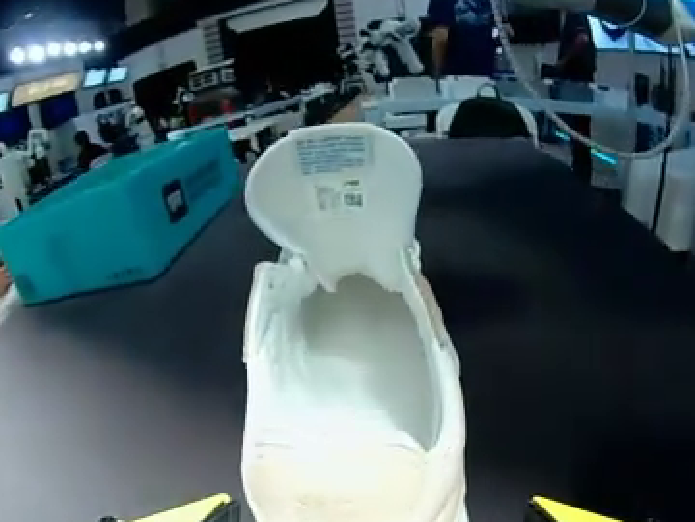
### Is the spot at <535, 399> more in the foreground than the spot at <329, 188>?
no

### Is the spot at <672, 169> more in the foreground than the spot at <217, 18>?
yes

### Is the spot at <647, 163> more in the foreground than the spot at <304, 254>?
no

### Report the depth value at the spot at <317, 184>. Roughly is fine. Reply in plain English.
The spot at <317, 184> sits about 0.18 m away.

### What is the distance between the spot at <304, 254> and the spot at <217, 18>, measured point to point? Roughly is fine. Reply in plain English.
About 6.71 m.

